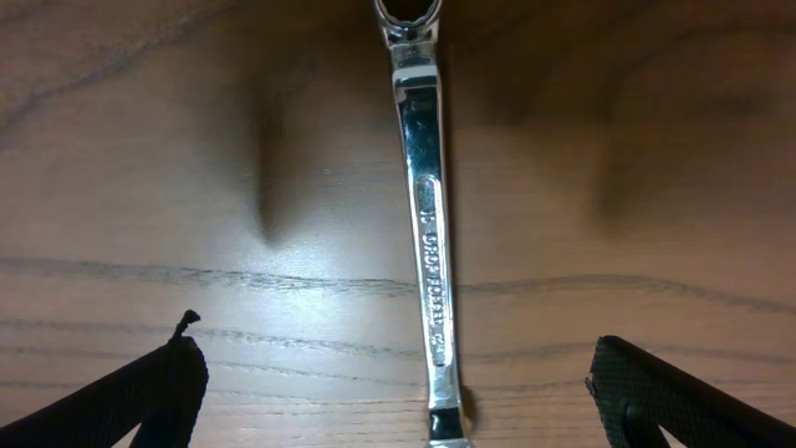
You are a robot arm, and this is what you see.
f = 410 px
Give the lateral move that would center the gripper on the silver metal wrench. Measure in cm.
0.4 cm to the right.
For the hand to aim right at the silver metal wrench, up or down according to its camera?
Up.
